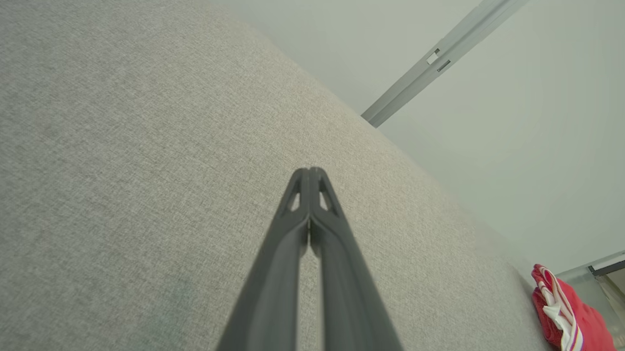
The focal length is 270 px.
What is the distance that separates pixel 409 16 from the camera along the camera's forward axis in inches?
22.58

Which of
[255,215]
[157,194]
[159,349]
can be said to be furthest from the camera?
[255,215]

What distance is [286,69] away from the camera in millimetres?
350

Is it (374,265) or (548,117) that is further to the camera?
(548,117)

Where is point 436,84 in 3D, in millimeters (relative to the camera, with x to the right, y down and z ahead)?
(309, -228, 679)

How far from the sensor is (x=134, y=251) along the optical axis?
14.0 centimetres

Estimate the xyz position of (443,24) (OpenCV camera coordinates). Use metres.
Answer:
(0.281, -0.324, 0.572)

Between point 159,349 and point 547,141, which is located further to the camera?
point 547,141

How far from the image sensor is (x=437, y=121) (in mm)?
734

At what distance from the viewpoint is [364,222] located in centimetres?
26.9

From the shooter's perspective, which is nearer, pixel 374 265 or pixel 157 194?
pixel 157 194

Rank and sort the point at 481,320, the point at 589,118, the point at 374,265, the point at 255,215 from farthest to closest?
the point at 589,118 → the point at 481,320 → the point at 374,265 → the point at 255,215

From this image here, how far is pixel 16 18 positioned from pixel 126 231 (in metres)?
0.17

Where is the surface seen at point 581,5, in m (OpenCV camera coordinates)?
(0.554, -0.349, 0.528)

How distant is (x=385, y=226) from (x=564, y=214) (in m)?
0.90

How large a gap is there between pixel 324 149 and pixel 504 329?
30.8 cm

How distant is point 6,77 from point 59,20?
70mm

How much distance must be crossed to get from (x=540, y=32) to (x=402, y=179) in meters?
0.53

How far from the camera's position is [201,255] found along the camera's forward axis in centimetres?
16.0

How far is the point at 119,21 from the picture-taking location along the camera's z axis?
212 mm

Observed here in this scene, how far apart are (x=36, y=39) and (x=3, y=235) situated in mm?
136

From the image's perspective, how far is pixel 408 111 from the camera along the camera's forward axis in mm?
728

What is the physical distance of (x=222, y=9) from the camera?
0.33 meters
